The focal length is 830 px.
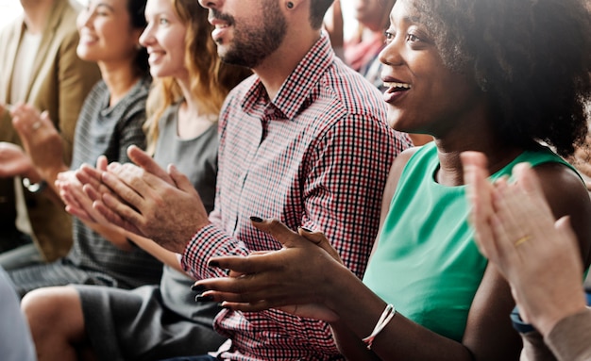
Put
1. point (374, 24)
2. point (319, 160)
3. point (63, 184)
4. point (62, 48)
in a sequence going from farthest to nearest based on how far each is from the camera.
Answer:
point (62, 48)
point (374, 24)
point (63, 184)
point (319, 160)

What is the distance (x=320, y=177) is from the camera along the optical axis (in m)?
1.37

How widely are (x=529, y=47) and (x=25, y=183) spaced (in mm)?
1721

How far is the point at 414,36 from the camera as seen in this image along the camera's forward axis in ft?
3.85

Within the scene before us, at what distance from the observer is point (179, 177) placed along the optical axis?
1.47 m

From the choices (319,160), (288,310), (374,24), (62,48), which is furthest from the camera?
(62,48)

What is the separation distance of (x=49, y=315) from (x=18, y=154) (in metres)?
0.83

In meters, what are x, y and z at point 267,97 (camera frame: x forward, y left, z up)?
(1.64, 0.05, 0.16)

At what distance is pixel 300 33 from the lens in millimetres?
1567

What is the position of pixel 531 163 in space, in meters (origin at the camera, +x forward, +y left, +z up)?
(1.09, -0.31, 0.02)

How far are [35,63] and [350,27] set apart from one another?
1.05m

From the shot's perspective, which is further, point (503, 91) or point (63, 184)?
point (63, 184)

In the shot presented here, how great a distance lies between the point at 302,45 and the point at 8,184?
160 cm

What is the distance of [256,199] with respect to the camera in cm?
150

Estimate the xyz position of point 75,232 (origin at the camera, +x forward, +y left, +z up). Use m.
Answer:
(2.27, 0.60, -0.14)

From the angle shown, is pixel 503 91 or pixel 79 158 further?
pixel 79 158

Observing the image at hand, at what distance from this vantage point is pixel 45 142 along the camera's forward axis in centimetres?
226

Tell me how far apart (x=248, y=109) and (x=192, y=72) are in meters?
0.32

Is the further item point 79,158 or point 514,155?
point 79,158

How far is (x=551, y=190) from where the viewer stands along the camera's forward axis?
1.04m

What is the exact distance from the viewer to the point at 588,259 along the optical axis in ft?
3.50

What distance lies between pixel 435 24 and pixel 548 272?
1.52 feet

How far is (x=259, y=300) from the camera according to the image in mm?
1049
